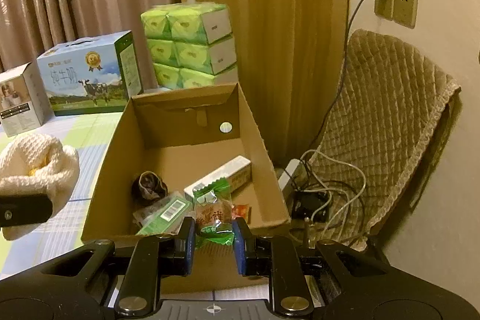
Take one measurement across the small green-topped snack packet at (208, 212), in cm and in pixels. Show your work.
Actual span ≈ 2.0 cm
Endpoints: (195, 213), (231, 211)
Span in pixels = sqrt((231 - 195)^2 + (213 - 211)^2) = 36 px
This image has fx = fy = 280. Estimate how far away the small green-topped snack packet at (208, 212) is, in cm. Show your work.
Distance from the camera = focal length * actual span / span in pixels = 280 * 2.0 / 36 = 15.6 cm
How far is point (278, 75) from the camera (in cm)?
88.1
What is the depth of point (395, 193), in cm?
58.3
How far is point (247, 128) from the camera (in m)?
0.470
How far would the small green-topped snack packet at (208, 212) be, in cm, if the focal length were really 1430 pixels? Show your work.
Distance from the camera = focal length * actual span / span in pixels = 1430 * 2.0 / 36 = 79.4 cm
